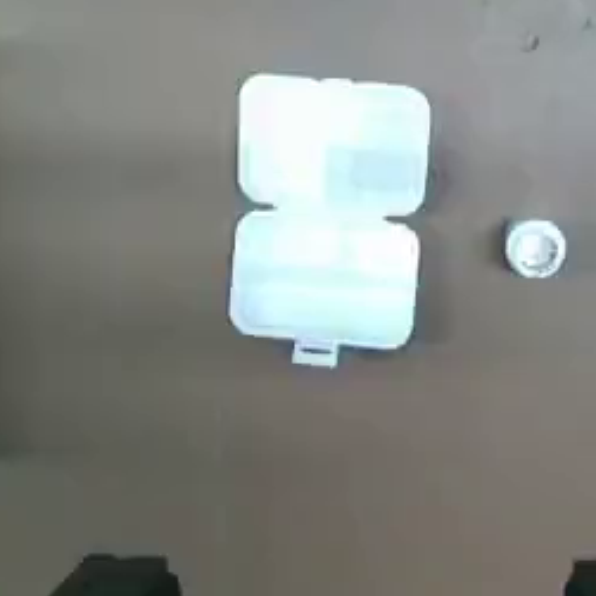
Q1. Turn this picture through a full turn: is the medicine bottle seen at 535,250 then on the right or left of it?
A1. right

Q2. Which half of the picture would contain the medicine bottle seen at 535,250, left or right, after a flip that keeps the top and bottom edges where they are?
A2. left

